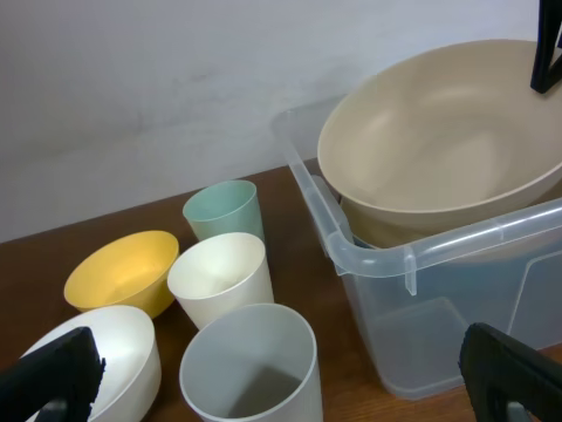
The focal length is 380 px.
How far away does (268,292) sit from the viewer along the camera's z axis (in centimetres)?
29.0

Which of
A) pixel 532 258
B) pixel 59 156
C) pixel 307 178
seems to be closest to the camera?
pixel 532 258

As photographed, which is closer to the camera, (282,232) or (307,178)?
(307,178)

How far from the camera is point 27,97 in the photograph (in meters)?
0.543

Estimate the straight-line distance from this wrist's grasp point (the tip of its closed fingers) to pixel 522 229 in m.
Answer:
0.135

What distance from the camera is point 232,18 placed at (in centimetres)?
52.0

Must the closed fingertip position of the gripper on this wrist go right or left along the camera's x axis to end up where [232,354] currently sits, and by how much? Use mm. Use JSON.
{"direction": "left", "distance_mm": 31}

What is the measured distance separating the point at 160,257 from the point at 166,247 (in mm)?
15

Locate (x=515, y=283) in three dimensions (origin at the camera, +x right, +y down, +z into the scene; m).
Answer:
(0.125, 0.038, 0.200)

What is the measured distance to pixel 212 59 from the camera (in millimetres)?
541

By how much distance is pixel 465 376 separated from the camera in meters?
0.094

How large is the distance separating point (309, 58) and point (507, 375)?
0.541m

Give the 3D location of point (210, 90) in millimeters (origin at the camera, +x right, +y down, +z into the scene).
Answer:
(-104, -176, 560)

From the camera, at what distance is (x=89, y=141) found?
0.576 metres

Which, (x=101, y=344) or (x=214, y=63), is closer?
(x=101, y=344)

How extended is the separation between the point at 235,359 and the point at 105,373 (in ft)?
0.496

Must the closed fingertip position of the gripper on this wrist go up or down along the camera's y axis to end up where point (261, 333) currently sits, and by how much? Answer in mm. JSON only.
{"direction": "down", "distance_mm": 44}

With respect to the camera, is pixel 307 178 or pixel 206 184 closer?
pixel 307 178

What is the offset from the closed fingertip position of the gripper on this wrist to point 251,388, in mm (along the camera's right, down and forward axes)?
(-20, 85, 158)

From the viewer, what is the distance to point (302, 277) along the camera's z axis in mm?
381

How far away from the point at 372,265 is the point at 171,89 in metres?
0.476

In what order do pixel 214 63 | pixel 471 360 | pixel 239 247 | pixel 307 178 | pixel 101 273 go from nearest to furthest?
pixel 471 360 < pixel 307 178 < pixel 239 247 < pixel 101 273 < pixel 214 63

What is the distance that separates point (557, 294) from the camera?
21.4 centimetres

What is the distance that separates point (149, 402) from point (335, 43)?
499mm

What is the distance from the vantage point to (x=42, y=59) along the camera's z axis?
0.523m

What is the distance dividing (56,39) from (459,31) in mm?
570

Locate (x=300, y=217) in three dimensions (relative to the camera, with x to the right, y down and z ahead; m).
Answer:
(0.024, 0.008, 0.479)
